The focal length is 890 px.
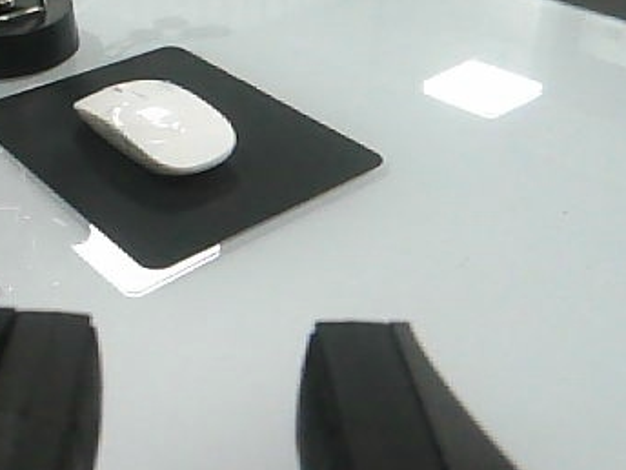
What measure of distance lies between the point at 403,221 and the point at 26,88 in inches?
10.63

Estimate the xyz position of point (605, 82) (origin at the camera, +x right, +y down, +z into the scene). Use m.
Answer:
(0.189, -0.100, 0.608)

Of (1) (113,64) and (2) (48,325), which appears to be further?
(1) (113,64)

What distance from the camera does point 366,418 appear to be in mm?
97

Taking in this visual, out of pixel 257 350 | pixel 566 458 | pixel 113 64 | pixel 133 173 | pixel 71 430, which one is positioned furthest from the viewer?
pixel 113 64

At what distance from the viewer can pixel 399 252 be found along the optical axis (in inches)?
17.50

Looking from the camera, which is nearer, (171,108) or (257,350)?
(257,350)

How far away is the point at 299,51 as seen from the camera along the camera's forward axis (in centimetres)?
63.3

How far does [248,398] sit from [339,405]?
26.7cm

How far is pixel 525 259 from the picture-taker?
44.6 cm

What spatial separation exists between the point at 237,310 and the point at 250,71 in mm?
248

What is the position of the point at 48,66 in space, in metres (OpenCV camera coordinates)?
(-0.181, -0.115, 0.592)

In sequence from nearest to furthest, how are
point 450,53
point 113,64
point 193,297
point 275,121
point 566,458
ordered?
point 566,458
point 193,297
point 275,121
point 113,64
point 450,53

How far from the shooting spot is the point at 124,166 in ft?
1.609

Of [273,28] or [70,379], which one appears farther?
[273,28]

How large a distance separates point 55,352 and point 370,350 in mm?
37

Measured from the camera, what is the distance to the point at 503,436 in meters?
0.355

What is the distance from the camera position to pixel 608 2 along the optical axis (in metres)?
0.916

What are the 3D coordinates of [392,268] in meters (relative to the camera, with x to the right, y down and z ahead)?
(0.037, 0.016, 0.433)

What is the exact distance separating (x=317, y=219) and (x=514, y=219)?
100 millimetres

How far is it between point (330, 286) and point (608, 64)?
0.318 m

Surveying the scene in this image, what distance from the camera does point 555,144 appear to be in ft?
1.764

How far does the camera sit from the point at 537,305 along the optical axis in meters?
0.419
